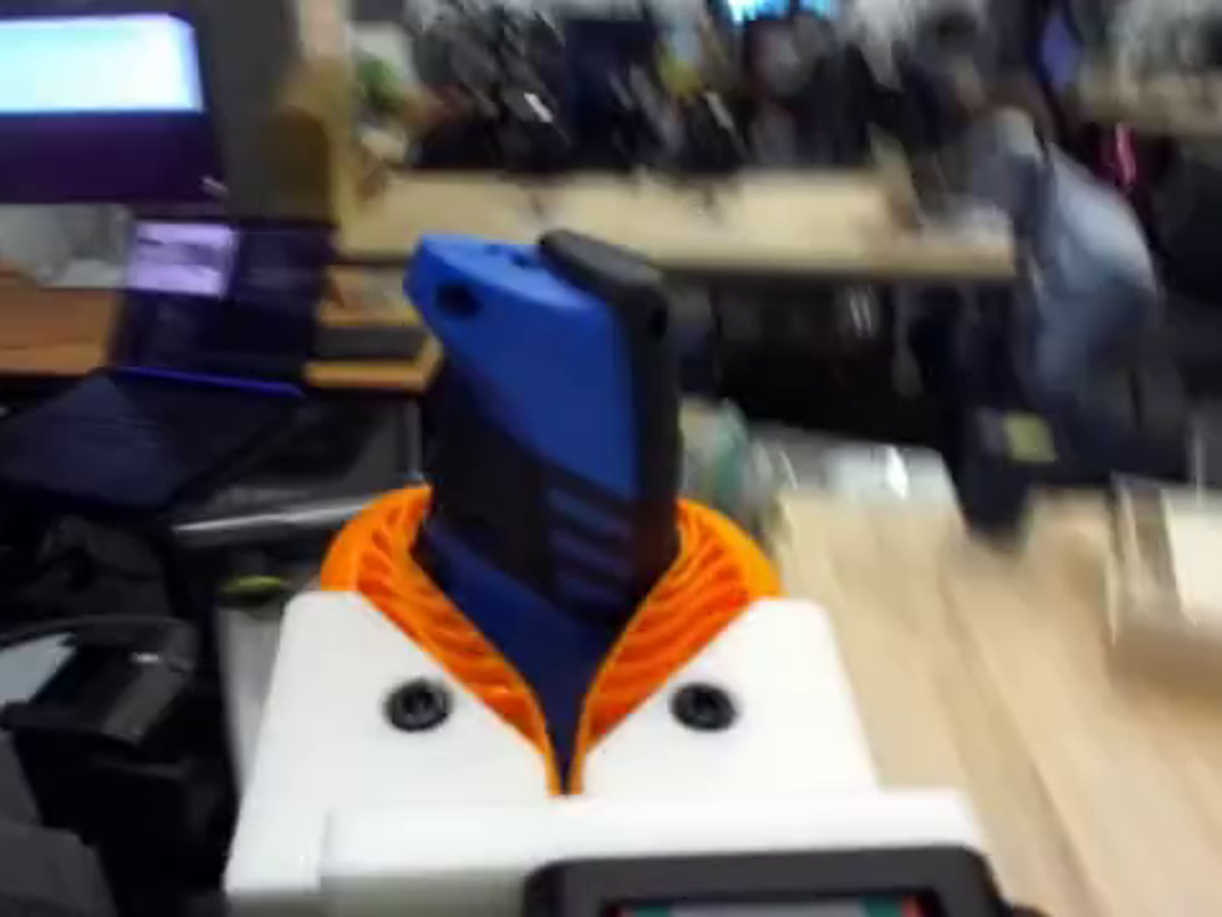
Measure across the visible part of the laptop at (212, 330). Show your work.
True span ~ 39.8 cm
Endpoints: (71, 498), (304, 222)
Span in the image = sqrt((304 - 71)**2 + (498 - 222)**2) = 361 px
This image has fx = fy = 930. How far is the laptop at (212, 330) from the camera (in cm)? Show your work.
Depth = focal length * true span / span in the image = 930 * 39.8 / 361 = 102.5 cm
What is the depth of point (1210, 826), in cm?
54.5
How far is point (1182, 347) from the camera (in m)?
2.72
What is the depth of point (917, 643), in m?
0.71
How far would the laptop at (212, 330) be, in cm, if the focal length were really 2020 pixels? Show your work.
Depth = focal length * true span / span in the image = 2020 * 39.8 / 361 = 222.7 cm
